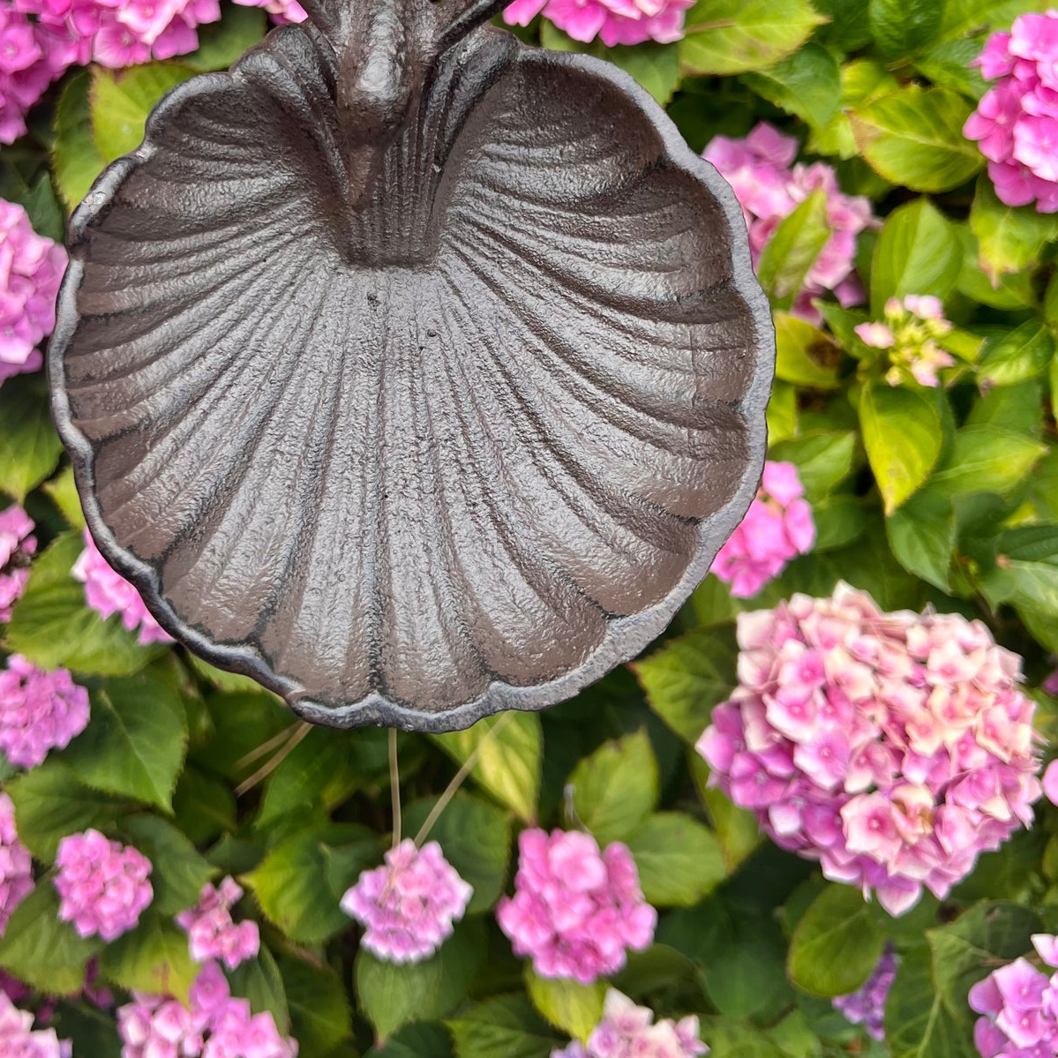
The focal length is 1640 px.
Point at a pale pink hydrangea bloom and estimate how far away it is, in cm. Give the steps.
Position in the image: (878, 741)
Edge pixels: (739, 670), (1031, 819)
Apparent span = √((1031 - 739)² + (819 - 670)²) = 328 px
Physical span ≈ 13.4 cm
Depth = focal length × physical span / apparent span = 1640 × 13.4 / 328 = 67.0 cm
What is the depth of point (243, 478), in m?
0.599
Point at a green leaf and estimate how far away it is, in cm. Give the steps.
Position in the image: (133, 739)
Edge pixels: (119, 794), (148, 670)
Apparent span = √((148 - 119)² + (794 - 670)²) = 127 px
Physical span ≈ 5.9 cm
Depth = focal length × physical span / apparent span = 1640 × 5.9 / 127 = 76.2 cm
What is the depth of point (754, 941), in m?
0.847
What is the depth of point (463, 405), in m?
0.608
